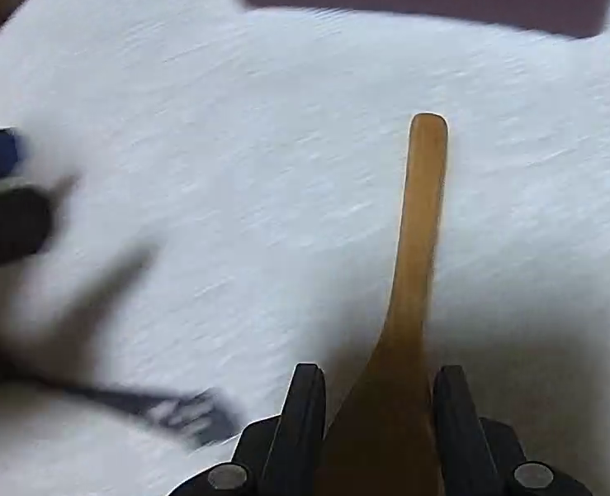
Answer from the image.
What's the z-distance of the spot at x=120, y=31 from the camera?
approx. 0.257 meters

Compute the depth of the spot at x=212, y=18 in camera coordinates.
approx. 0.236 meters

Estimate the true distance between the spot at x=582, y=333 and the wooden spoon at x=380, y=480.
approx. 0.070 meters

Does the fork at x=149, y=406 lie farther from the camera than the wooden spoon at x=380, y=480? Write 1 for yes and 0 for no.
1

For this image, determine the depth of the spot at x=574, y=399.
approx. 0.120 meters

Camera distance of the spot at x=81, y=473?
approx. 0.150 meters

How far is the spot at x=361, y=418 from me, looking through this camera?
approx. 0.125 meters

